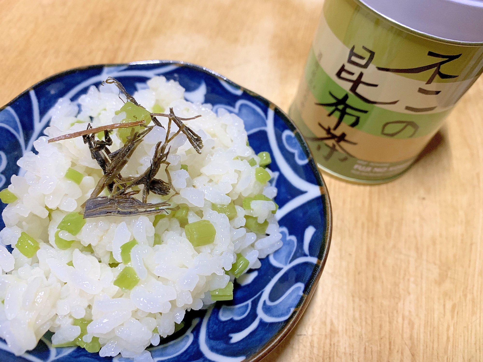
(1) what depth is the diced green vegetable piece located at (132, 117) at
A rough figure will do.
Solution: 17 cm.
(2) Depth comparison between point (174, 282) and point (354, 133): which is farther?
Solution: Point (354, 133).
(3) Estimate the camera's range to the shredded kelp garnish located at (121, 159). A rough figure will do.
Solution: 16 cm.
